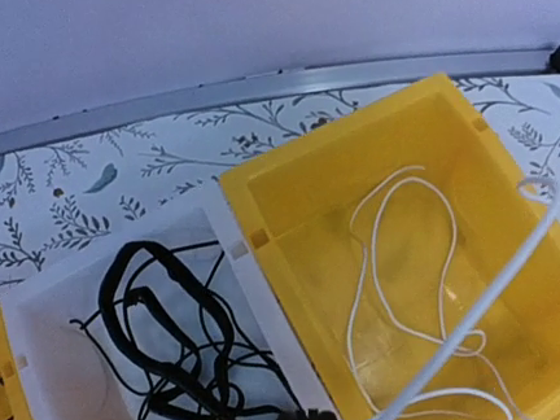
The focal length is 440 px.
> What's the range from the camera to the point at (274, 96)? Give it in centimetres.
Roughly 31.2cm.
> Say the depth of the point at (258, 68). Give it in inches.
Roughly 12.6in.
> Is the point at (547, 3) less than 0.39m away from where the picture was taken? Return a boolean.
True
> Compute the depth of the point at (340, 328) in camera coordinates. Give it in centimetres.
Roughly 23.1cm.
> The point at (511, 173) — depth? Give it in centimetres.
Roughly 17.3cm.
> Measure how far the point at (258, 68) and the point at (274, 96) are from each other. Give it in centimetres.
Roughly 2.9cm.
